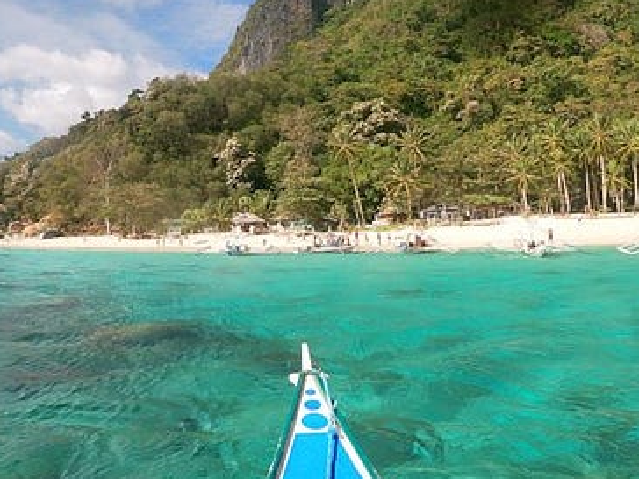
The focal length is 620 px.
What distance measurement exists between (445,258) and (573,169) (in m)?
28.7

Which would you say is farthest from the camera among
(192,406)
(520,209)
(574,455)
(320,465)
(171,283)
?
(520,209)

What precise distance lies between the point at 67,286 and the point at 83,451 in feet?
87.0

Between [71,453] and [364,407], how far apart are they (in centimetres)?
527

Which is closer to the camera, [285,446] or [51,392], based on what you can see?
[285,446]

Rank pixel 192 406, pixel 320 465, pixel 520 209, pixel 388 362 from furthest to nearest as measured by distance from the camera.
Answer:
pixel 520 209
pixel 388 362
pixel 192 406
pixel 320 465

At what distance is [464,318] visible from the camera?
21.1 meters

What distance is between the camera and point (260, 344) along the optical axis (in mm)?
17270

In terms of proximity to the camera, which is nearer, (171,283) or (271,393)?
(271,393)

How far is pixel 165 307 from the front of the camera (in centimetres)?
2449

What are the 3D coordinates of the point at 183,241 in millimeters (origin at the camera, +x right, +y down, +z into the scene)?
(-16816, 249, 74920)

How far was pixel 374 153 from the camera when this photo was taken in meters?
80.3

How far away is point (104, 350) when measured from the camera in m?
16.4

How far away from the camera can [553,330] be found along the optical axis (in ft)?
61.5

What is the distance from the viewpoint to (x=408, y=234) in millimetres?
55764

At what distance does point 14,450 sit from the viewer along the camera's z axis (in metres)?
9.01

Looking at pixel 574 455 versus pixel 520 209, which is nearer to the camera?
pixel 574 455

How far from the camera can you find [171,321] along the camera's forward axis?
2086cm

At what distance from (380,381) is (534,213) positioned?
6163 centimetres

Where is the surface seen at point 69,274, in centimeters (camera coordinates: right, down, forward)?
(-1777, 249, 4204)

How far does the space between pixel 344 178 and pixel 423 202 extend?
9780 millimetres

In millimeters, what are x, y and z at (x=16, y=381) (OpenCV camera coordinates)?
(-6792, 3198, 13018)

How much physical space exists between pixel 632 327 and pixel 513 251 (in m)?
28.2
